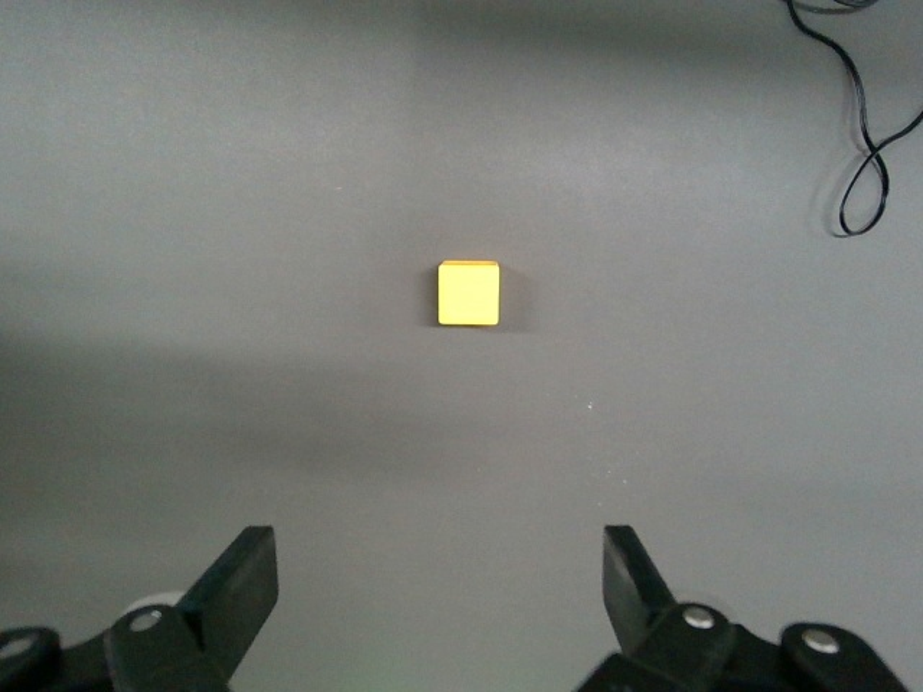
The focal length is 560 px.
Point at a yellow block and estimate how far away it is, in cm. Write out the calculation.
Location: (469, 281)
Edge pixels: (469, 261), (469, 325)
Span in pixels = 325 - 261 = 64 px
Real span ~ 5.3 cm
Distance = focal length * real span / span in pixels = 560 * 5.3 / 64 = 46.4 cm
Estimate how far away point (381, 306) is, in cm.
52.4
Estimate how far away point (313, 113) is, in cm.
48.7
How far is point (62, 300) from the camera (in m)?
0.529
